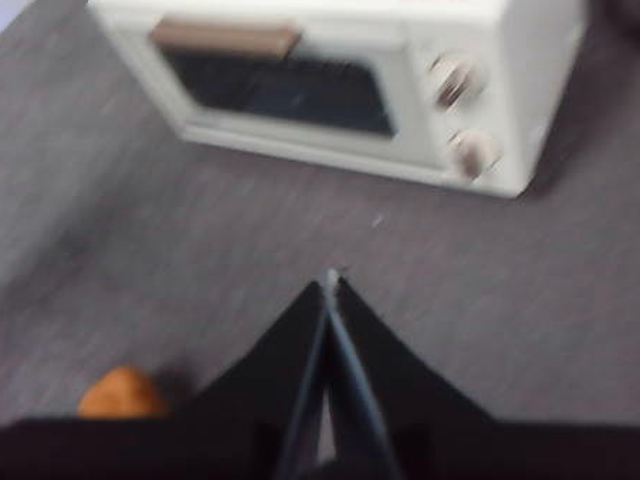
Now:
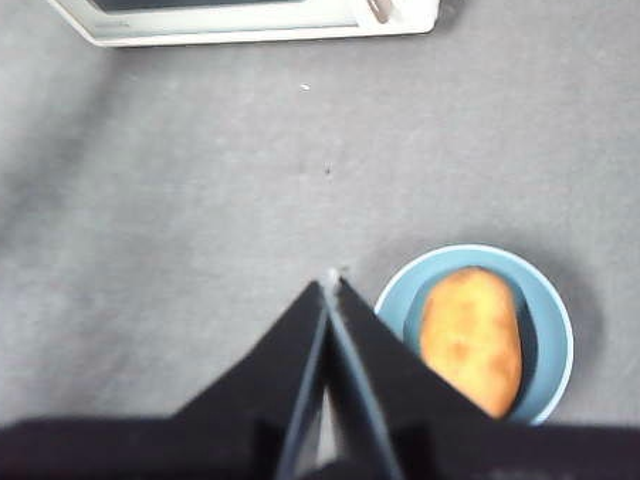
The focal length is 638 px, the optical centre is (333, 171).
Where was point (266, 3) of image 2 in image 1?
[355, 133]
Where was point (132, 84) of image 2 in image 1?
[209, 178]
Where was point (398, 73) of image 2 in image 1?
[476, 230]
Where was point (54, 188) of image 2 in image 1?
[108, 265]
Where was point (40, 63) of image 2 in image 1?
[130, 137]
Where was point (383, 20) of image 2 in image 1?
[472, 174]
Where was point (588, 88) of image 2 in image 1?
out of view
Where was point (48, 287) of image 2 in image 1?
[73, 369]
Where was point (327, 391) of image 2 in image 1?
on the gripper
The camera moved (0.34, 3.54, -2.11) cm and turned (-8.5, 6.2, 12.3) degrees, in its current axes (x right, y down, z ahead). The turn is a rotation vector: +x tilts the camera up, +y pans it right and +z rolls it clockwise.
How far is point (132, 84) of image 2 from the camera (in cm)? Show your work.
In image 1: (209, 178)
Lens distortion: small
Without the rotation = (209, 178) rotated by (8.5, -6.2, -12.3) degrees = (129, 117)
Parallax in y = 117 - 84 = 33 px
Pixels from centre = 117 - 171 = -54 px
Depth = (focal length * move down - pixels from centre * move ahead) / parallax = (638 * 3.54 - (-54) * (-2.11)) / 33 = (2258.52 - 113.94) / 33 = 2144.58 / 33 = 65.0 cm
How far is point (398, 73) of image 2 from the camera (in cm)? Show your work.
In image 1: (476, 230)
Lens distortion: small
Without the rotation = (476, 230) rotated by (8.5, -6.2, -12.3) degrees = (404, 112)
Parallax in y = 112 - 73 = 39 px
Pixels from centre = 112 - 171 = -59 px
Depth = (focal length * move down - pixels from centre * move ahead) / parallax = (638 * 3.54 - (-59) * (-2.11)) / 39 = (2258.52 - 124.49) / 39 = 2134.03 / 39 = 54.7 cm
